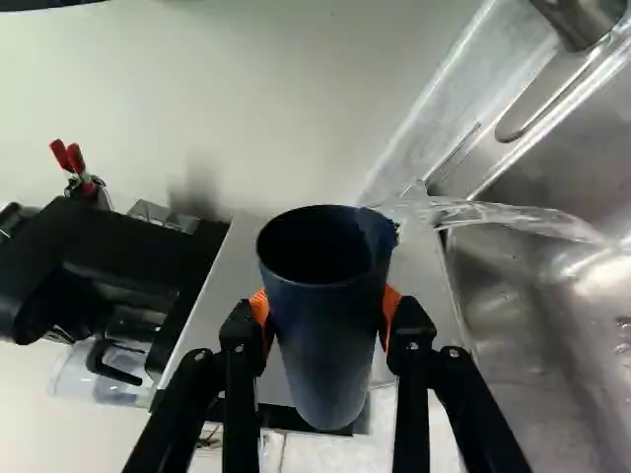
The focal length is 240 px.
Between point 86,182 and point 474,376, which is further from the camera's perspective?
point 86,182

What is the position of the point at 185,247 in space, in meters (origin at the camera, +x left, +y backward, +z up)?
(0.264, -0.452, -0.003)

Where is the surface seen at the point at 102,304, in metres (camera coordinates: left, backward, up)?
(0.424, -0.445, -0.110)

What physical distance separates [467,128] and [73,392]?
97.7 centimetres

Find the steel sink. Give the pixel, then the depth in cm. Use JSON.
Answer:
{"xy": [532, 366], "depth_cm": 28.0}

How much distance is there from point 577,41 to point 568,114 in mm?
70

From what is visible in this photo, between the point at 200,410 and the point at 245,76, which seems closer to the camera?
the point at 200,410

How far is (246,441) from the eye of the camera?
3.33 inches

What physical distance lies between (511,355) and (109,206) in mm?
797

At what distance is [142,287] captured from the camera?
1.295ft

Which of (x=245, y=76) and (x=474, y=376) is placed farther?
(x=245, y=76)

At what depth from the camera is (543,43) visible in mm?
288

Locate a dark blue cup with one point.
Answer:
(320, 366)

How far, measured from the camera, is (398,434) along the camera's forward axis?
0.087 meters

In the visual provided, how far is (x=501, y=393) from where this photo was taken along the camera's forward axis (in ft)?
0.932

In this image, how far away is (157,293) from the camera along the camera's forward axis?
15.76 inches

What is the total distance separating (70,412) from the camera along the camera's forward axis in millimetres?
726

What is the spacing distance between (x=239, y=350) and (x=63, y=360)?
0.705 metres

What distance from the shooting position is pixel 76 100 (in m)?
0.430
